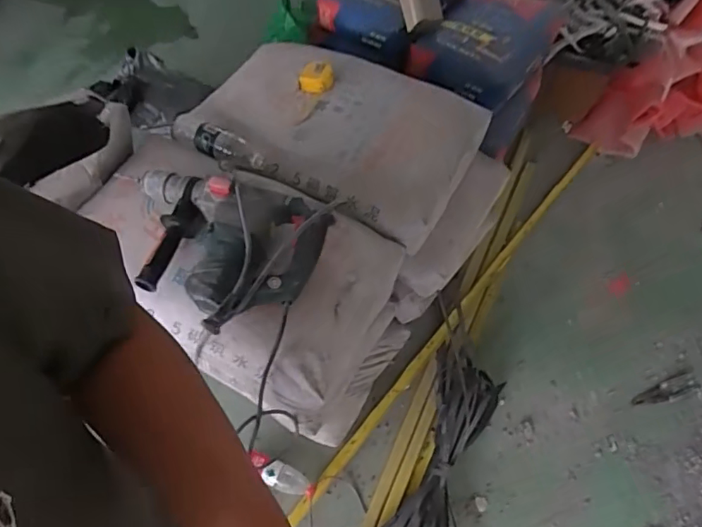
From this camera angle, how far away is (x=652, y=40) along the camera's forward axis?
155.9 centimetres

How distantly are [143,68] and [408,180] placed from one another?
3.299 feet

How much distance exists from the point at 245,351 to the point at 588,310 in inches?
42.02

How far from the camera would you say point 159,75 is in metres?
1.62

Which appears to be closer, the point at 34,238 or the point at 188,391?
the point at 34,238

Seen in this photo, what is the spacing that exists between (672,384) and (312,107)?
120.9 centimetres

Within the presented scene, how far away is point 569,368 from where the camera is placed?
1478 mm

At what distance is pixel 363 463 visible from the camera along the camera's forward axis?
132.9 centimetres

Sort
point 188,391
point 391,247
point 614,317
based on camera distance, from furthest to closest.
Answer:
point 614,317 → point 391,247 → point 188,391

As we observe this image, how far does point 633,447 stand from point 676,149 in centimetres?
91.4

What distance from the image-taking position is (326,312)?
0.93 meters

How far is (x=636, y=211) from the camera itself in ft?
5.60

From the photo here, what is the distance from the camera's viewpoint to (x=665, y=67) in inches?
60.72

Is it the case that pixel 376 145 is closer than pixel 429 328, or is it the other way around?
pixel 376 145

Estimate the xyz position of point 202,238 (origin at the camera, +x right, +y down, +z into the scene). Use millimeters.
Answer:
(-264, -39, 954)

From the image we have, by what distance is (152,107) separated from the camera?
63.01 inches

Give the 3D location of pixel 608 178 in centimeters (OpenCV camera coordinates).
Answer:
(79.3, -25.0, 172.8)

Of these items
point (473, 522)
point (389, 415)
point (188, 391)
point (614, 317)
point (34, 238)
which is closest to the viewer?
point (34, 238)

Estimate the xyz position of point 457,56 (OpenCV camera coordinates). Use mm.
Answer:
(243, -467, 1320)

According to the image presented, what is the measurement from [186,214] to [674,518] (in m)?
1.37

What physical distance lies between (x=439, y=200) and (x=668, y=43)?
979 mm

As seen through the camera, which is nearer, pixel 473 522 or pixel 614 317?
pixel 473 522

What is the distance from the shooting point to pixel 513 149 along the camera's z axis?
1708 mm
